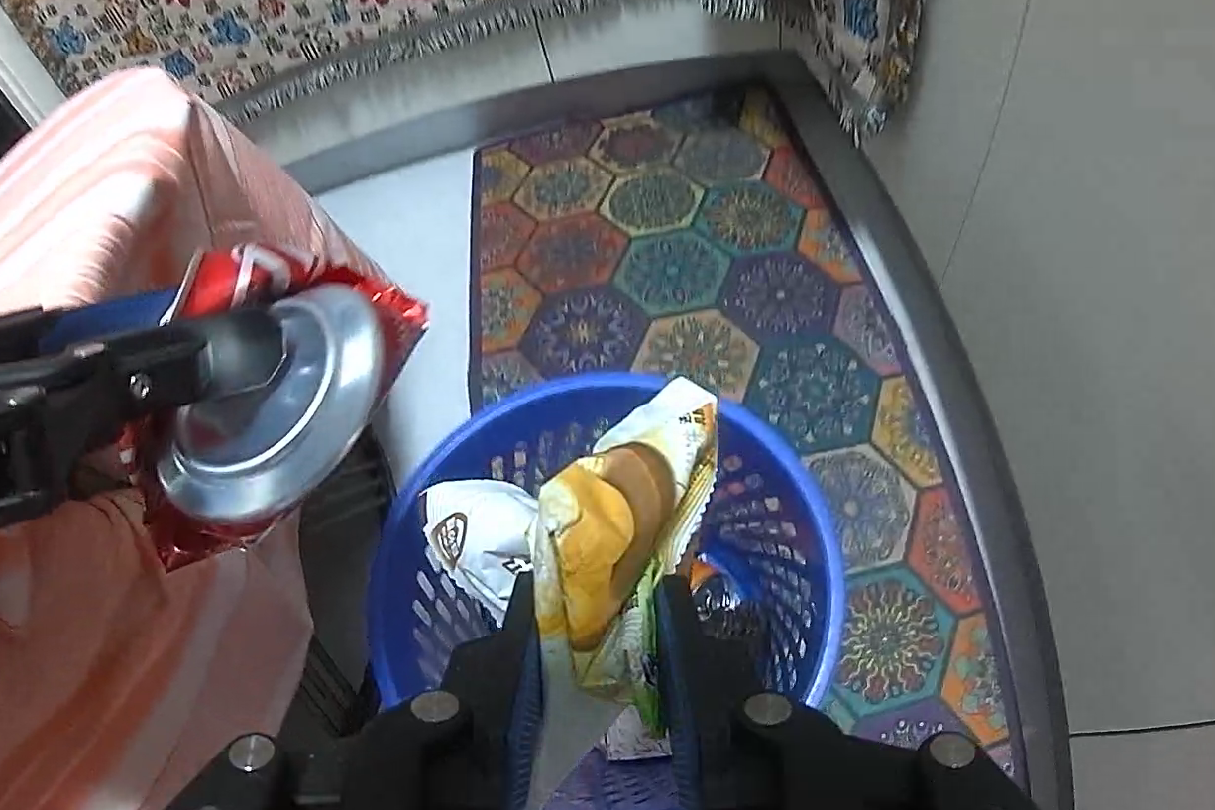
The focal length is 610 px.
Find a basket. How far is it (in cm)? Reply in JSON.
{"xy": [422, 597], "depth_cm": 35.9}
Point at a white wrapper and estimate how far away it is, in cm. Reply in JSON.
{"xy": [482, 537], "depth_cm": 14.6}
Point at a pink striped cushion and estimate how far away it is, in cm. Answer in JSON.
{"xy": [115, 210], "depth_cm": 20.4}
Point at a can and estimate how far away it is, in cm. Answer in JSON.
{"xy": [274, 408], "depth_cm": 11.9}
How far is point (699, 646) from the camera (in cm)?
9.4
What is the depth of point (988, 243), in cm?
40.0
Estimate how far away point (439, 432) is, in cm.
66.5
